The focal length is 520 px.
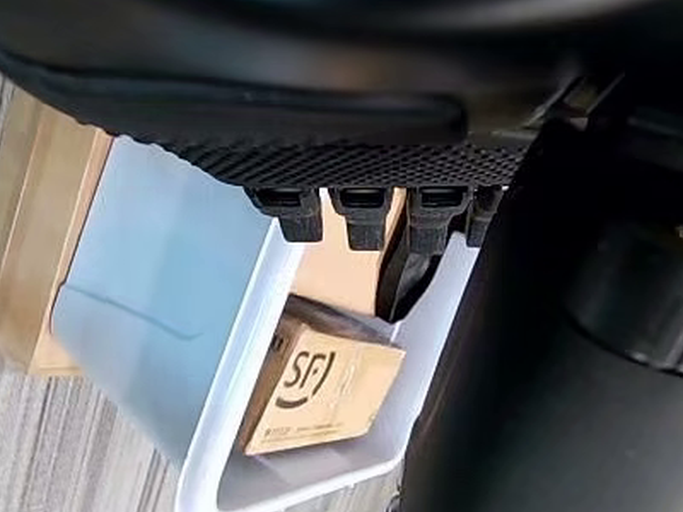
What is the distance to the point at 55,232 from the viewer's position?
0.62 metres

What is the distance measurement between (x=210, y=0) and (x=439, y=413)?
4.8cm

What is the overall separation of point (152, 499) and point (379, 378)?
2.106 ft

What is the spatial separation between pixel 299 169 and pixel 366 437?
0.66 metres

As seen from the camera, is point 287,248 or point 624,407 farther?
point 287,248

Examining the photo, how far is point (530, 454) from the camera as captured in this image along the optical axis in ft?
0.16

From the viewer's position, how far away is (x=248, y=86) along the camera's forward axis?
5.8cm

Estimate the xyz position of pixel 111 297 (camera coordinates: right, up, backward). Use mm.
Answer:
(-230, -45, -554)

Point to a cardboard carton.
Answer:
(320, 389)

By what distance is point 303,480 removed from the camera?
21.46 inches

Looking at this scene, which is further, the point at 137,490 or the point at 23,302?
the point at 137,490

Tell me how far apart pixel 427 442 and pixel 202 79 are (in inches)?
1.88

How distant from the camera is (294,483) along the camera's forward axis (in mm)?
531

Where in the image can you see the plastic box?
(159, 320)

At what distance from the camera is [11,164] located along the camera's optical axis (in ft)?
2.22

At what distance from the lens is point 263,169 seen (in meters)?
0.10

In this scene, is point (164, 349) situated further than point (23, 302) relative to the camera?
No

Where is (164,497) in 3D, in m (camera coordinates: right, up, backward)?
(-0.351, -0.488, -1.052)

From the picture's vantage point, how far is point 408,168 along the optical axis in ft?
0.32
